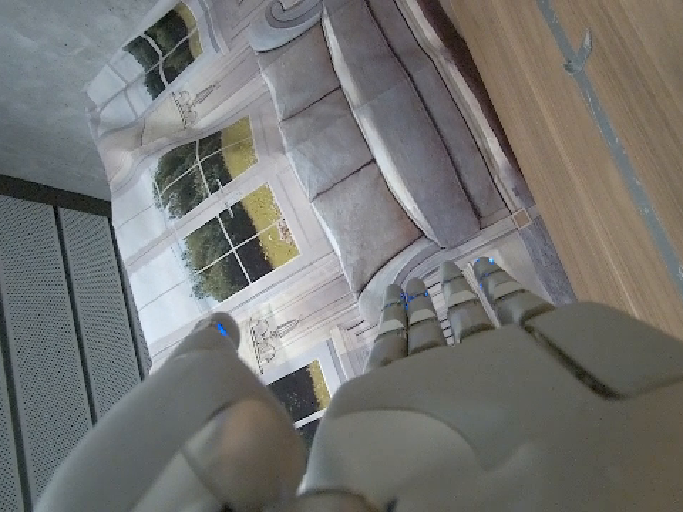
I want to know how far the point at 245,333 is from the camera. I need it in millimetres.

Somewhere near 672 mm.

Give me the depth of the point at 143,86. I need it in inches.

I'd say 34.8 in.

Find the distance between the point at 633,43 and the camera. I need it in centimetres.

Approximately 18.8 cm.

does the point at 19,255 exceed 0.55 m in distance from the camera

yep

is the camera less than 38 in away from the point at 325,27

yep

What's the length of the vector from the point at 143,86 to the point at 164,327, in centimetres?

56.4 cm

